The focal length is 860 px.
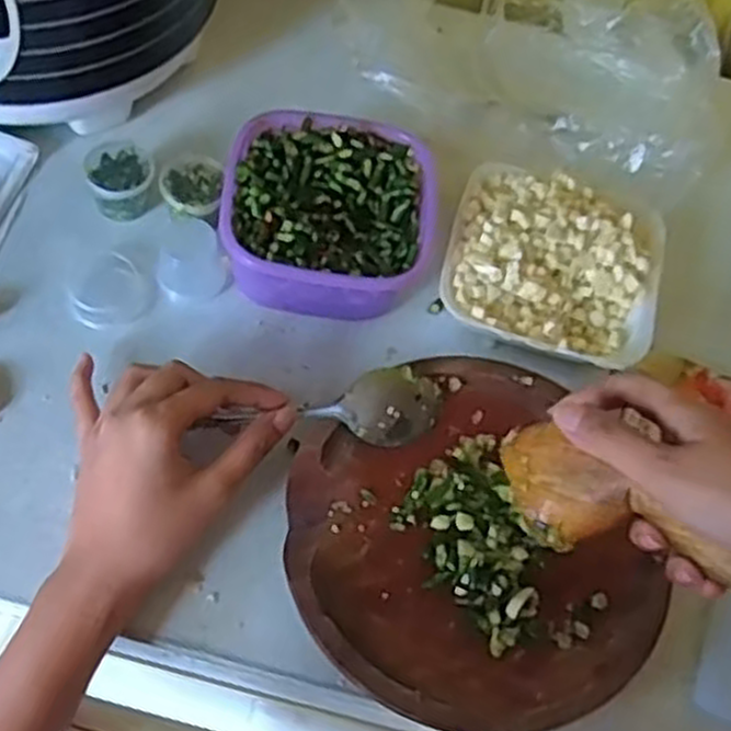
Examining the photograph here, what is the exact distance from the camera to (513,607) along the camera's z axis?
42.4cm

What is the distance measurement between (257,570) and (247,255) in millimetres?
170

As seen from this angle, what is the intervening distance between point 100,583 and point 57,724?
6.6 cm

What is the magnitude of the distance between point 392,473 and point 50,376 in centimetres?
19.7

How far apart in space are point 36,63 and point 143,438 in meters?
0.24

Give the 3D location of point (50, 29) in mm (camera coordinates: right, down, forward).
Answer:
(-172, -184, 472)

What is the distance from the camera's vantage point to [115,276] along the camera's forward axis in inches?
19.43

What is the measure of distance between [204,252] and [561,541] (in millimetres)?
264

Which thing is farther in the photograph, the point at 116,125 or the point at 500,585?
the point at 116,125

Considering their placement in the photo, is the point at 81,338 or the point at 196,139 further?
the point at 196,139

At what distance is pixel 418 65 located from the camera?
1.983 feet

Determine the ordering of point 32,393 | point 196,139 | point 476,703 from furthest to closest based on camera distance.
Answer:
point 196,139, point 32,393, point 476,703

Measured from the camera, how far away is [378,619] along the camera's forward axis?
0.41m

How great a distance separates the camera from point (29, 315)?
488 mm

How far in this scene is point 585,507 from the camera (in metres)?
0.38

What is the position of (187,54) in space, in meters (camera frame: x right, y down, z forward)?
(-0.118, -0.205, 0.576)

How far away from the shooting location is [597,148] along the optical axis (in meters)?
0.57

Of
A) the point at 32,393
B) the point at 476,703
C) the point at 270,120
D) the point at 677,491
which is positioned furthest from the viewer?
the point at 270,120

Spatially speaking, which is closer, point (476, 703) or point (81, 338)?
point (476, 703)

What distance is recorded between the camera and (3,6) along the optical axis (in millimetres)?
444

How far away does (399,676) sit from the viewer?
1.307ft

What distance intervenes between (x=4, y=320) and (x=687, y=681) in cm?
41.7

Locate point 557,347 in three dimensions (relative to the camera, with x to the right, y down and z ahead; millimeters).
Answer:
(107, -9, 496)
